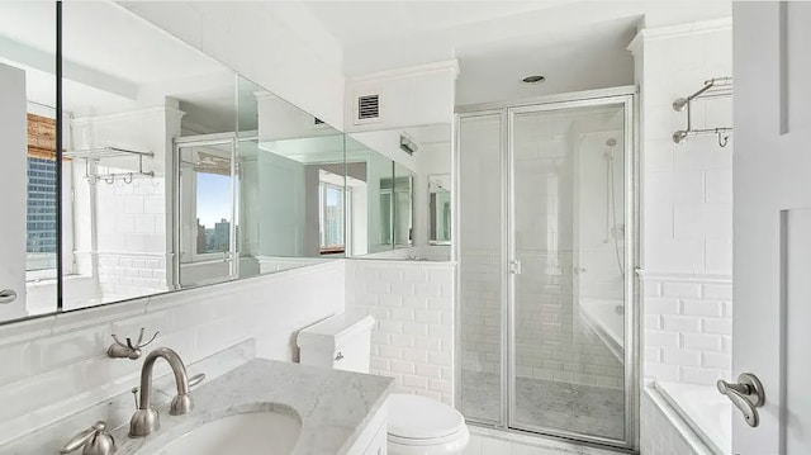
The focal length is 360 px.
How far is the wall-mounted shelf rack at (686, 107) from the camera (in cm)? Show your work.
Endpoints: (720, 77), (720, 147)
Real size ≈ 35.0 cm
Size in pixels = 147 − 77 = 70 px
Depth = focal length × real size / size in pixels = 360 × 35.0 / 70 = 180.0 cm
